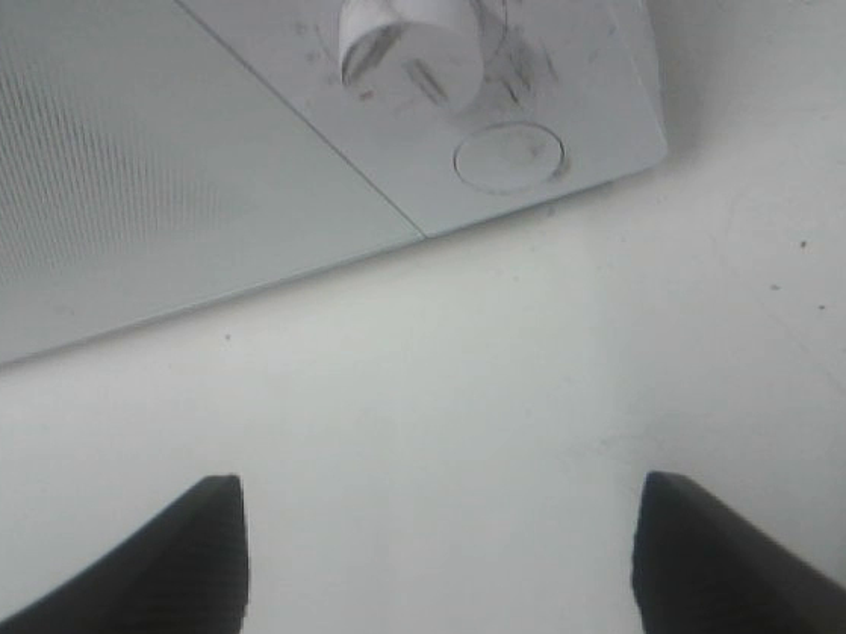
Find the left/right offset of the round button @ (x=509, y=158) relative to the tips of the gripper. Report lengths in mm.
27 mm to the right

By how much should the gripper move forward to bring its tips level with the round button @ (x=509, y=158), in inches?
5.9 in

